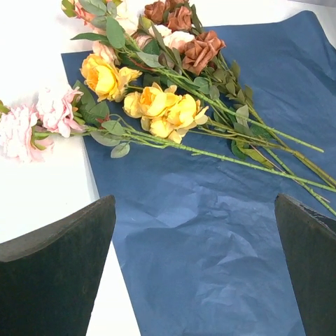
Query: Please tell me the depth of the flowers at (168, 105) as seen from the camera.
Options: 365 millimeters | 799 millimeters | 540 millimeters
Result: 365 millimeters
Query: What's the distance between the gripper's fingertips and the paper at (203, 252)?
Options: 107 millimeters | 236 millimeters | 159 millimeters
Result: 236 millimeters
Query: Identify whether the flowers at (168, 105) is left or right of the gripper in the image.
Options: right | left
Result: left
